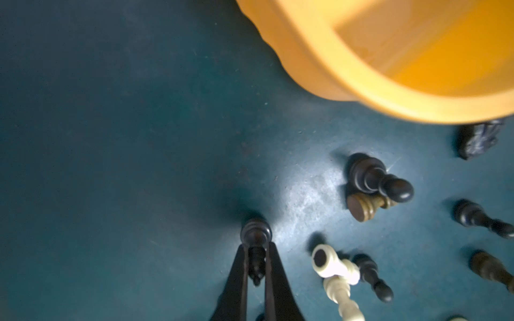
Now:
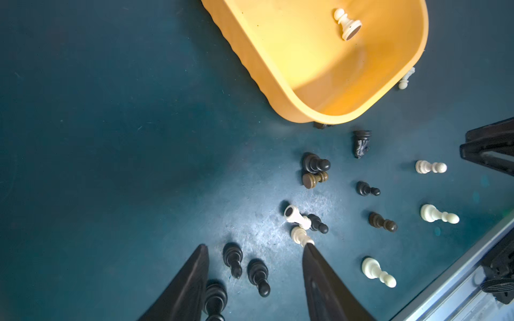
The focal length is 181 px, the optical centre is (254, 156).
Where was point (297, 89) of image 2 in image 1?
[343, 26]
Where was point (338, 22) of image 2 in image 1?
out of view
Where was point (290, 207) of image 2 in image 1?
[322, 249]
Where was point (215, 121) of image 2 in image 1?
[187, 109]
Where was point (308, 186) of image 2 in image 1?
[359, 218]
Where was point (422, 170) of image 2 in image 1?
out of view
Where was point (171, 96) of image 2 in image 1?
[108, 73]
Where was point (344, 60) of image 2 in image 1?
out of view
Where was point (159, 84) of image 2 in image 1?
[85, 52]
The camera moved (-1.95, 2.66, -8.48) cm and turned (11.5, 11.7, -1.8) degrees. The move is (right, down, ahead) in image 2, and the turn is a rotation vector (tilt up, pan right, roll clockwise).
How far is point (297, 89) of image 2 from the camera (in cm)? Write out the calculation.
In image 1: (343, 26)
Lens distortion: small, but non-square pixels can throw off triangulation
Depth by eye ≈ 19.6 cm
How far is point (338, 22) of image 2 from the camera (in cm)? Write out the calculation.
In image 1: out of view, so can't triangulate
Depth by eye ≈ 20.9 cm
